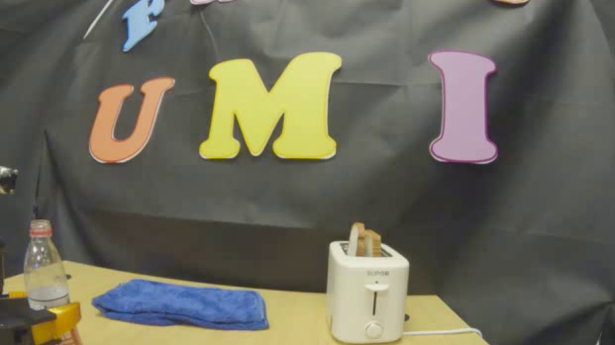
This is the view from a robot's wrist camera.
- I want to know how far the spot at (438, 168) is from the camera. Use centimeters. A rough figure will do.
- 66 cm
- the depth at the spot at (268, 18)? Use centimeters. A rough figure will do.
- 87 cm
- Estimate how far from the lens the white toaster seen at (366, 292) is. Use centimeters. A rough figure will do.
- 46 cm
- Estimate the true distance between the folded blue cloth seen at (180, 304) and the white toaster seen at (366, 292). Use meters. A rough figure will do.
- 0.37 m
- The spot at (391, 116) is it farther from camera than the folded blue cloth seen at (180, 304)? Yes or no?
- yes
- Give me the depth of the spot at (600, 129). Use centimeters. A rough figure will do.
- 53 cm
